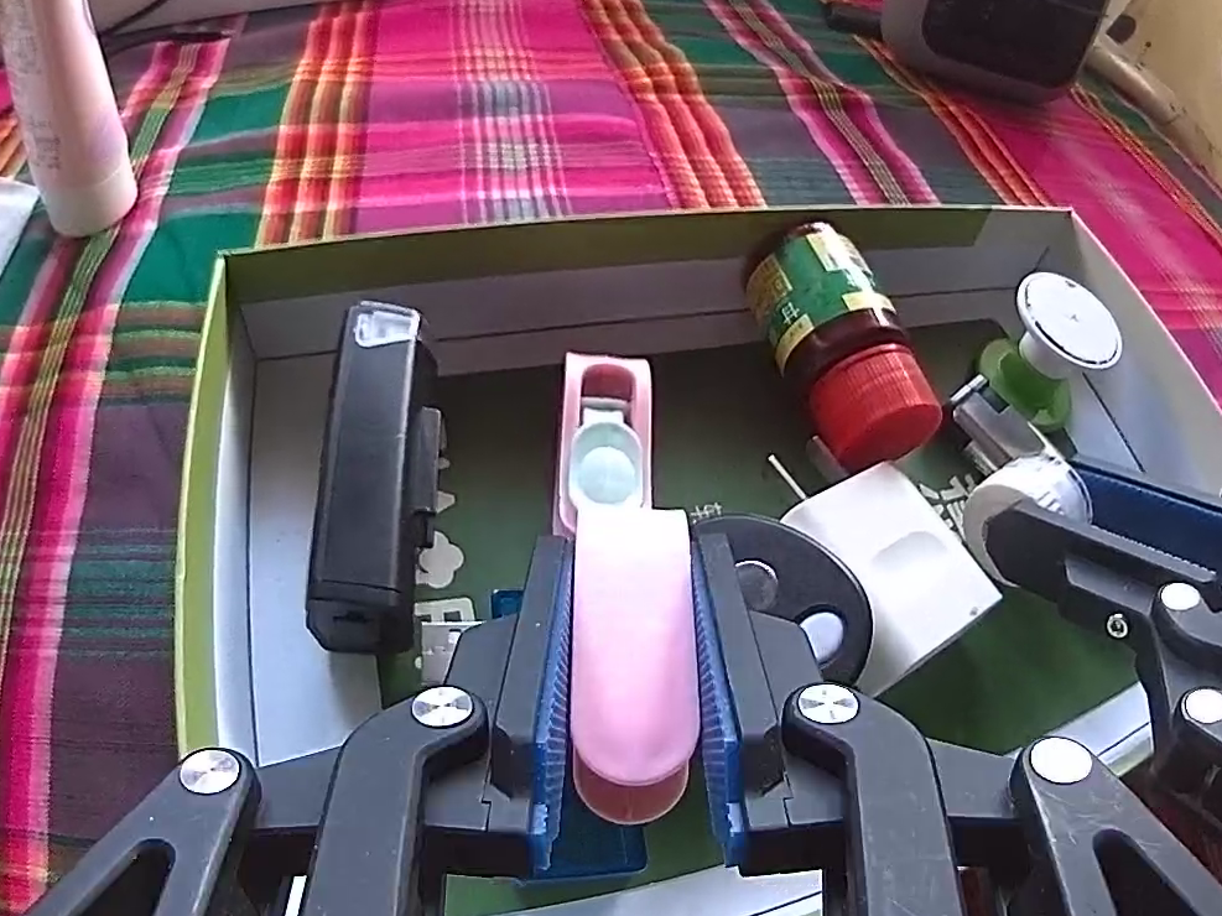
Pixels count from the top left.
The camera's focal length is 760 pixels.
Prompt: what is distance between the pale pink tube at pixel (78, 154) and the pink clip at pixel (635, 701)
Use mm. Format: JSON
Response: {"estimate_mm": 207}

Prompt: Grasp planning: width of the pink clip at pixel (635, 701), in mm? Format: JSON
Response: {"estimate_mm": 17}

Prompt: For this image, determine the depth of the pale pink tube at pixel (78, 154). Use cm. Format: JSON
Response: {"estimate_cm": 17.4}

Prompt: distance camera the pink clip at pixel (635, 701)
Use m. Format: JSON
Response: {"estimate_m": 0.096}

